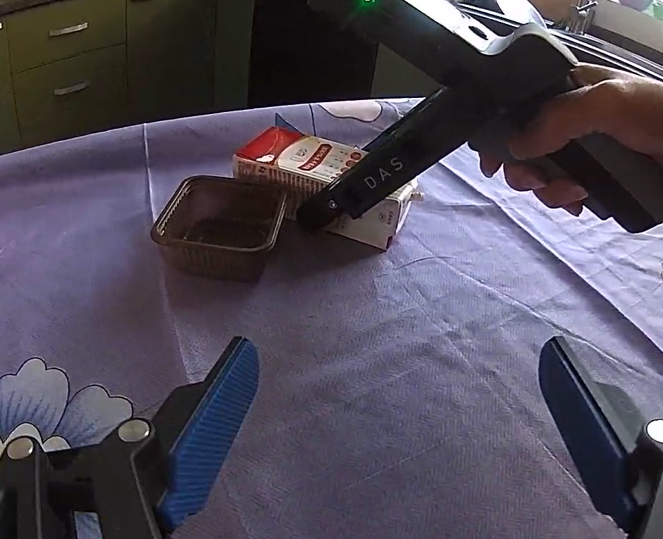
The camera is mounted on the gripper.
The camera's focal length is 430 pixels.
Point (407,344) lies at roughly 21.2 centimeters from the camera.
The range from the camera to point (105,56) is 129.5 centimeters.
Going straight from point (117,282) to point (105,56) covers 150.4 centimeters.
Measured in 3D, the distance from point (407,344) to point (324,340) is 4.1 centimeters.
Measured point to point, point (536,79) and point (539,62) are 0.8 centimeters apart.
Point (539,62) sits 14.9 centimeters from the camera.
